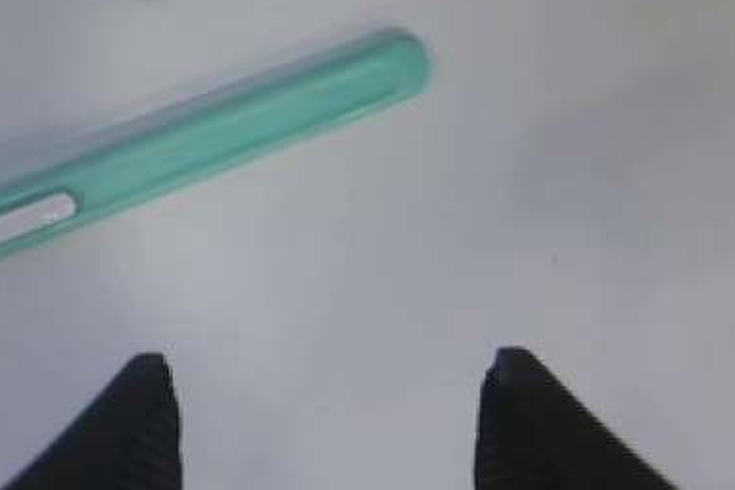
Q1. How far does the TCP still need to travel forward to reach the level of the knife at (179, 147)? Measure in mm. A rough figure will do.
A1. About 109 millimetres, forward only.

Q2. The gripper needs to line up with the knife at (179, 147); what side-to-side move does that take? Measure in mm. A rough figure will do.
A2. For the knife at (179, 147): 33 millimetres to the left.

